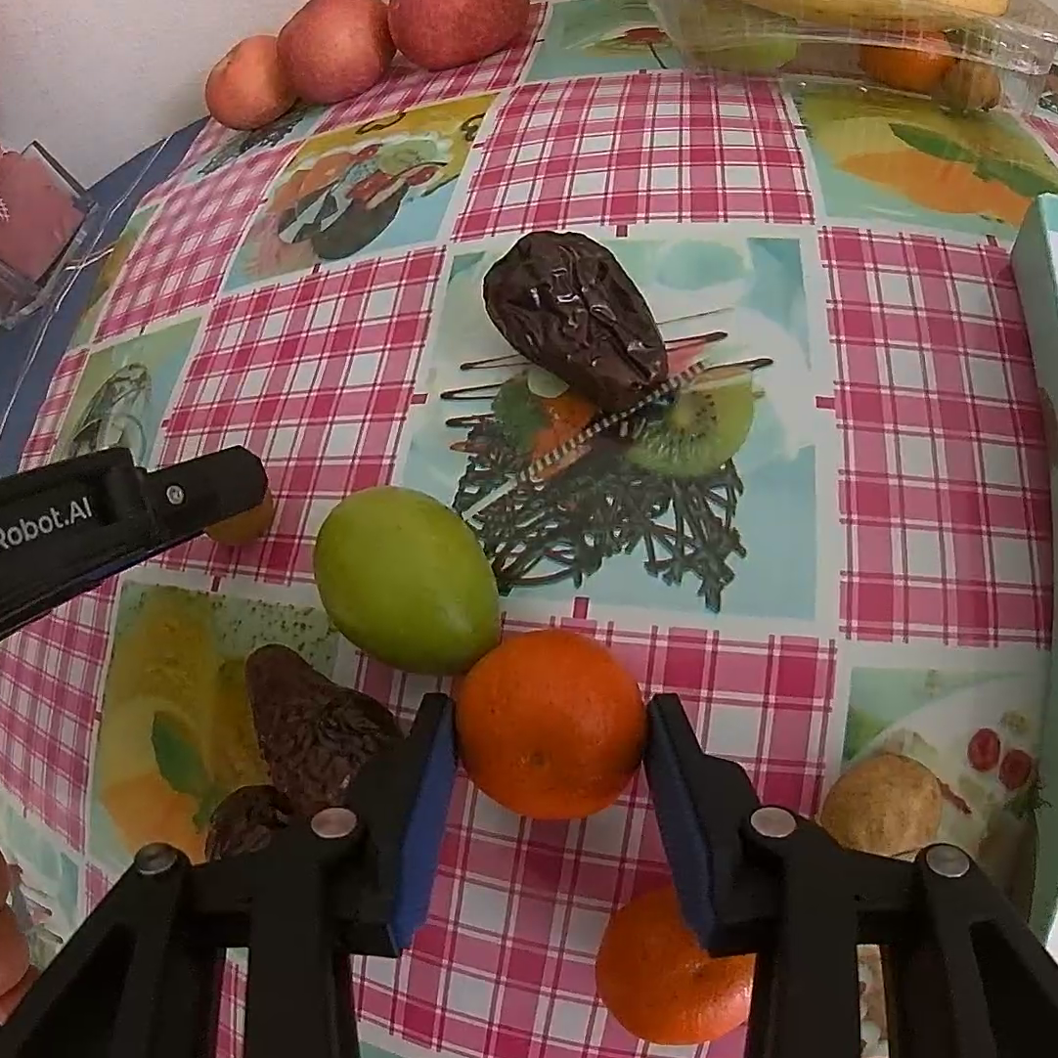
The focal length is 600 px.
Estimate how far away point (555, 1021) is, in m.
0.114
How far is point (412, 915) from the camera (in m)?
0.068
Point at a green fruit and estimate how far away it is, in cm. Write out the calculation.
Pixel: (403, 575)
Endpoints: (406, 489), (406, 670)
Size in pixels = 670 - 489 = 181 px
Real size ≈ 4.0 cm
Depth = focal length × real size / size in pixels = 600 × 4.0 / 181 = 13.3 cm
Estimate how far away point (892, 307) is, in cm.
13.9
